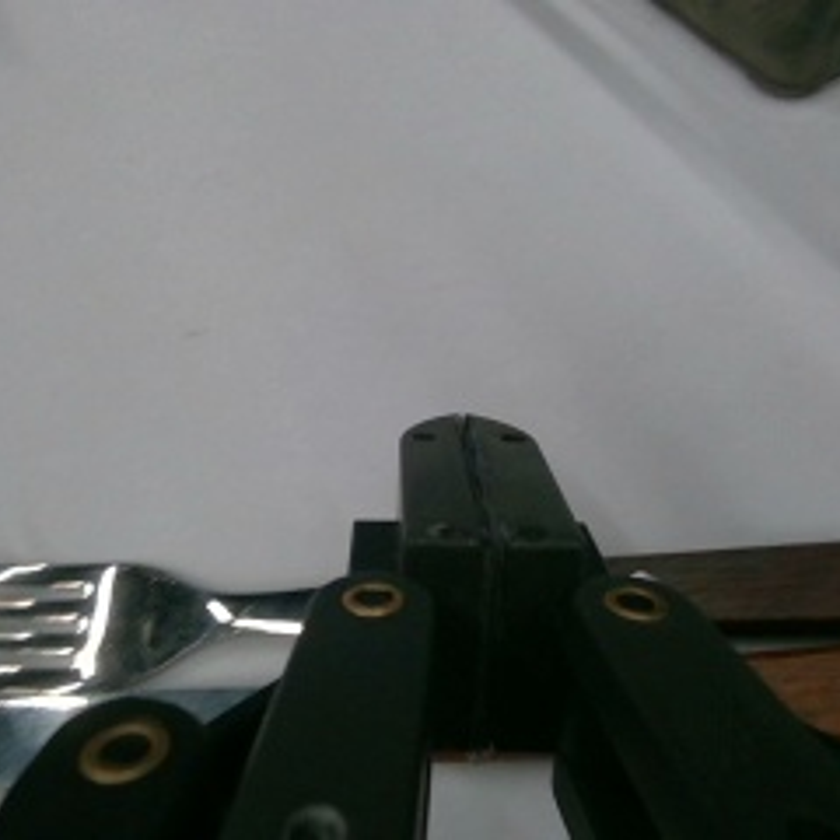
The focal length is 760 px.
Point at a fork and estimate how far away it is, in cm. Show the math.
Location: (110, 621)
Opposite edges: (57, 694), (61, 565)
Size in pixels = sqrt((61 - 57)**2 + (694 - 565)**2) = 129 px
Real size ~ 2.4 cm
Distance = focal length * real size / size in pixels = 760 * 2.4 / 129 = 14.1 cm
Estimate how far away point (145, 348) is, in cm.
16.9
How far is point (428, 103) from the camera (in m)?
0.195
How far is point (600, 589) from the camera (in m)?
0.071
